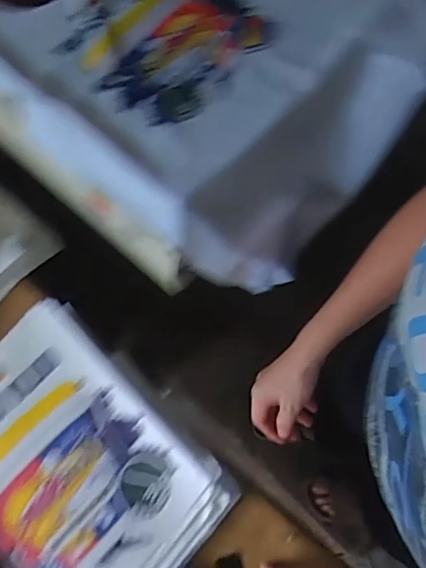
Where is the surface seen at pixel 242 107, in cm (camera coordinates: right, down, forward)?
(4.1, -24.7, 68.8)

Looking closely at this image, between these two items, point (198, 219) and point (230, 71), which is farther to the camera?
point (230, 71)

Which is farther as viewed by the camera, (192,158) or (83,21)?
(83,21)

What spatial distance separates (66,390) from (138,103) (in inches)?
16.84

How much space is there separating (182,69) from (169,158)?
174mm

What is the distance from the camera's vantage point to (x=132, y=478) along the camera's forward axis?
0.685 metres

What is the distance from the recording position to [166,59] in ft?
2.444

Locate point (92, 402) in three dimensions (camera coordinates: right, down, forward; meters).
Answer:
(-0.170, 0.167, 0.731)

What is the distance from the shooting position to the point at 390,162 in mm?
708

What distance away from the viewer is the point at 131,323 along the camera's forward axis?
106.8 cm

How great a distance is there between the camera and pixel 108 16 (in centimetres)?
80.7

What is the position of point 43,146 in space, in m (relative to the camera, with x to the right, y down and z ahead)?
(-0.248, -0.201, 0.726)

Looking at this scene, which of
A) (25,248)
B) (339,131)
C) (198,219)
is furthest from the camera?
(25,248)

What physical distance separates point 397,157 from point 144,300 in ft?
1.850

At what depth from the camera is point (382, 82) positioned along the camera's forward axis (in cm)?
69.6

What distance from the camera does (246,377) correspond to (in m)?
1.165

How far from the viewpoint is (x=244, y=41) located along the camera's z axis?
28.94 inches

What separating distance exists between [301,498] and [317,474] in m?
0.082

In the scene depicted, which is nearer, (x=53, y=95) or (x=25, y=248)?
(x=53, y=95)

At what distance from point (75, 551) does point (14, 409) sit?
0.212m

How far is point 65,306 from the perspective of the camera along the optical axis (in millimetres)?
792

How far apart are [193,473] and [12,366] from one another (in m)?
0.317

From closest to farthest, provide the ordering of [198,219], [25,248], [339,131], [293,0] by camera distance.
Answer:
1. [198,219]
2. [339,131]
3. [293,0]
4. [25,248]
